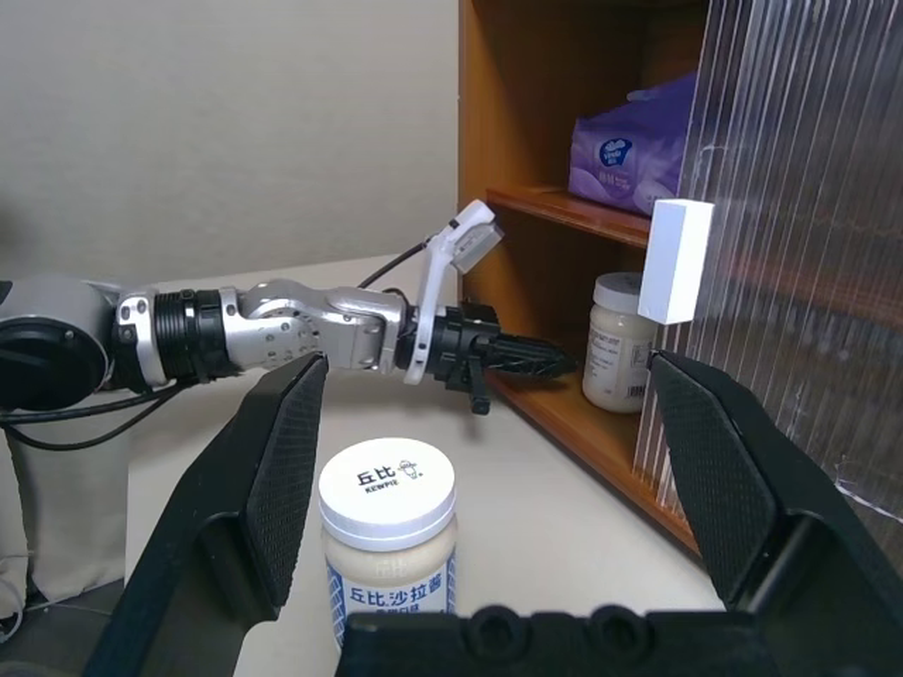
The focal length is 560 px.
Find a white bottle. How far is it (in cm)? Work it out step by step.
Pixel: (622, 337)
Edge pixels: (613, 410), (628, 273)
Span in the image = sqrt((628 - 613)**2 + (410 - 273)**2) = 138 px
Physical span ~ 9.1 cm
Distance from the camera = focal length * physical span / span in the image = 560 * 9.1 / 138 = 36.9 cm
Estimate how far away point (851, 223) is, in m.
0.188
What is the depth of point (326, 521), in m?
0.196
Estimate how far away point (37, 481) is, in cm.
92.3
